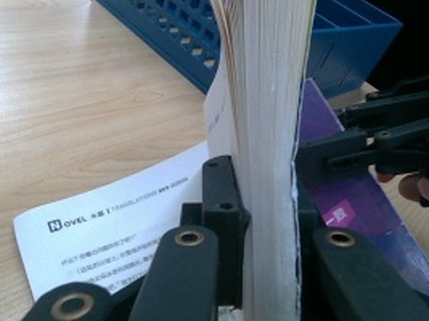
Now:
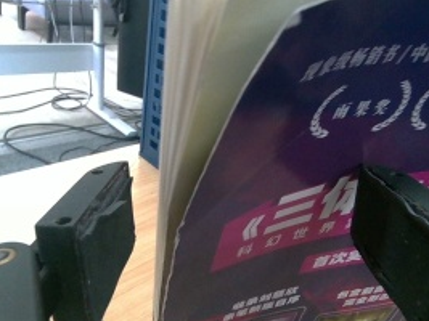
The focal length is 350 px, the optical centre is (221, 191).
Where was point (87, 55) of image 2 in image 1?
out of view
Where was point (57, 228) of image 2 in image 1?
on the gripper
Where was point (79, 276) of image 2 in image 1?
on the gripper
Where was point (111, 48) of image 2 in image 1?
out of view
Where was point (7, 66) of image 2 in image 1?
out of view
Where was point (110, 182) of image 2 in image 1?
on the gripper
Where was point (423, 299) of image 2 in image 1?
on the gripper
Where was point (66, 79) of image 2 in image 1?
out of view
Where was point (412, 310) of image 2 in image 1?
on the gripper
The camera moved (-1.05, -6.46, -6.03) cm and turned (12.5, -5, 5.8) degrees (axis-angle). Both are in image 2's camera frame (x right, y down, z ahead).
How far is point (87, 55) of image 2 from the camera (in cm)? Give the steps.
In image 1: out of view, so can't triangulate
Depth ~ 182.7 cm
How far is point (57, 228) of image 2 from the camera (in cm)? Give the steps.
In image 1: it moves with the camera, so can't triangulate
Depth ~ 6.9 cm
